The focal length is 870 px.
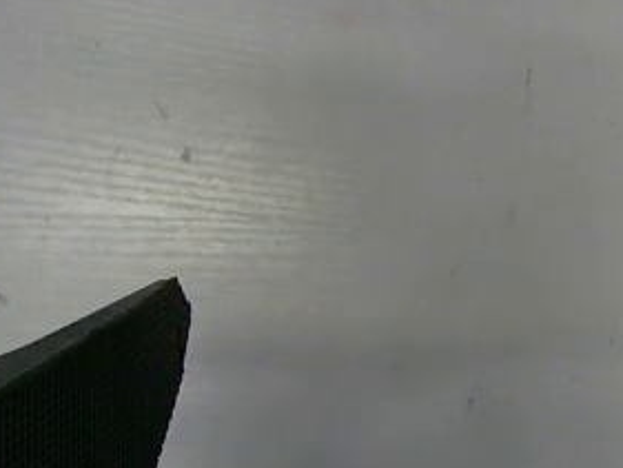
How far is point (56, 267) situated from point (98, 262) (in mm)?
11

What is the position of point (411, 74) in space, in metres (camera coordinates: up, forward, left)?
(0.051, 0.277, -0.032)

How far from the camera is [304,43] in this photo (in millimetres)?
275

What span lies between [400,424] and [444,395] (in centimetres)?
1.6

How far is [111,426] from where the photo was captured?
0.13 meters

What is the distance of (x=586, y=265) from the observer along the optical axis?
0.28m

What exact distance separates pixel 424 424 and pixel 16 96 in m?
0.15

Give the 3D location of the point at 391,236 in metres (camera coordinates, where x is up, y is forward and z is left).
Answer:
(-0.001, 0.273, -0.025)

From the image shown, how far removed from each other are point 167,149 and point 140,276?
0.04m

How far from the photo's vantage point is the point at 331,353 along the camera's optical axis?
0.27 metres

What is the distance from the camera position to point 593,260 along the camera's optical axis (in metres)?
0.28

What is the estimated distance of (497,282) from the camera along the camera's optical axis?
27.3cm

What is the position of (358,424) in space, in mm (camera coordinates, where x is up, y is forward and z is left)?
(-58, 268, -15)

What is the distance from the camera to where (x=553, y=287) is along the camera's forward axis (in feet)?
0.90

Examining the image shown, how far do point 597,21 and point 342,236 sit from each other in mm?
114

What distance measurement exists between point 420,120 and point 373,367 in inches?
3.10

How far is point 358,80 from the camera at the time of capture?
0.28m

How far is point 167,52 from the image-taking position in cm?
27.2
